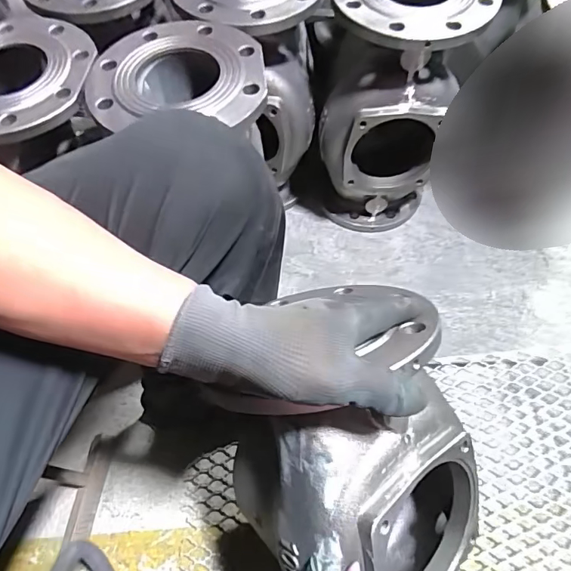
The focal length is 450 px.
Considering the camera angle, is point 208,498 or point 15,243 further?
point 208,498

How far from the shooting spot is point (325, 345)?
28.0 centimetres

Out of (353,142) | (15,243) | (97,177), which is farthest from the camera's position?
(353,142)

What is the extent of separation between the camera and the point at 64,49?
23.12 inches

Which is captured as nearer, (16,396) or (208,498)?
(16,396)

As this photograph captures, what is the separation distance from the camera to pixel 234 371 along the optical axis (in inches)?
10.89

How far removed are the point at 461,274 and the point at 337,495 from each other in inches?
23.96

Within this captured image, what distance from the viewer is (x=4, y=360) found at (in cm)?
32.1

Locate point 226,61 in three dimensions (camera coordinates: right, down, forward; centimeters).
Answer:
(-7.4, -26.7, 58.3)

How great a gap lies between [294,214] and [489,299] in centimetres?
39.2

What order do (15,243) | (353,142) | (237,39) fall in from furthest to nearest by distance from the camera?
(353,142)
(237,39)
(15,243)

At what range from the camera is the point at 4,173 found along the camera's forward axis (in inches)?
10.94

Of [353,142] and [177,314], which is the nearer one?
[177,314]

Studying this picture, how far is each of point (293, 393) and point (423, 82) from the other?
550 mm

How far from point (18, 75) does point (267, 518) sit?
60.0 centimetres

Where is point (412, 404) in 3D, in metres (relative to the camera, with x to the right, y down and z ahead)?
(0.083, 0.080, 0.295)

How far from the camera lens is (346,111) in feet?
2.288

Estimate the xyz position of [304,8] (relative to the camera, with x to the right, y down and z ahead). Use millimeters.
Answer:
(22, -348, 628)

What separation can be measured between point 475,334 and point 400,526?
0.392m

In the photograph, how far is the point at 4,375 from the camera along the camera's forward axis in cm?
31.8

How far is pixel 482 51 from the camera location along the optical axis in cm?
75.2

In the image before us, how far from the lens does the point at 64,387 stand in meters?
0.329

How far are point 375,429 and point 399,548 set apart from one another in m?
0.223
